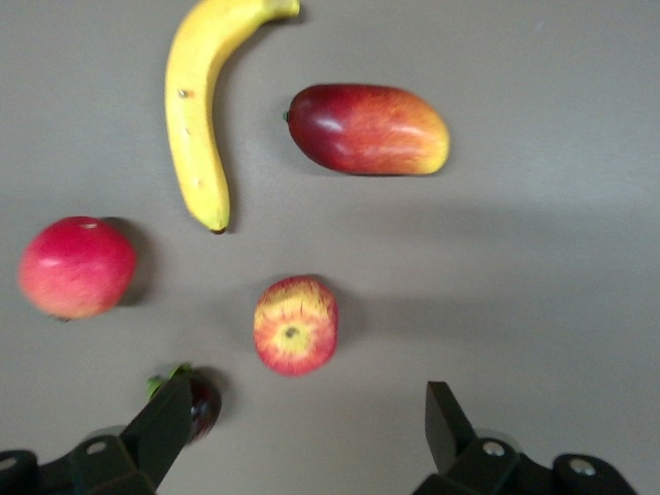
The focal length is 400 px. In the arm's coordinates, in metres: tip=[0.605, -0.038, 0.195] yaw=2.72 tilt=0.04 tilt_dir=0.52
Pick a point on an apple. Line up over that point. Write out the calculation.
Apple: pixel (296, 325)
Where the gripper would land: (323, 314)
Gap right in the image ≈ -0.020 m
Gap up in the image ≈ -0.007 m
Image right, in the arm's axes = (cos(yaw), sin(yaw)) = (cos(2.72), sin(2.72)) = (-0.912, 0.409)
Image up, in the arm's axes = (-sin(yaw), cos(yaw)) = (-0.409, -0.912)
Move = gap right × image right + gap up × image up = -0.020 × (-0.912, 0.409) + (-0.007) × (-0.409, -0.912) = (0.021, -0.002) m
New position = tip + move = (0.605, -0.038) + (0.021, -0.002) = (0.626, -0.040) m
Length of the move = √(0.021² + (-0.002)²) = 0.021 m
Lined up before the move (within 0.02 m)? 0.021 ≥ 0.02, so no
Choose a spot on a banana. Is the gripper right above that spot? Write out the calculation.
Banana: pixel (196, 112)
Where the gripper would land: (323, 314)
Gap right in the image ≈ -0.093 m
Gap up in the image ≈ 0.151 m
Image right, in the arm's axes = (cos(yaw), sin(yaw)) = (cos(2.72), sin(2.72)) = (-0.912, 0.409)
Image up, in the arm's axes = (-sin(yaw), cos(yaw)) = (-0.409, -0.912)
Move = gap right × image right + gap up × image up = -0.093 × (-0.912, 0.409) + 0.151 × (-0.409, -0.912) = (0.023, -0.176) m
New position = tip + move = (0.605, -0.038) + (0.023, -0.176) = (0.628, -0.214) m
Length of the move = √(0.023² + (-0.176)²) = 0.177 m
Lined up (within 0.02 m)? 0.177 ≥ 0.02, so no
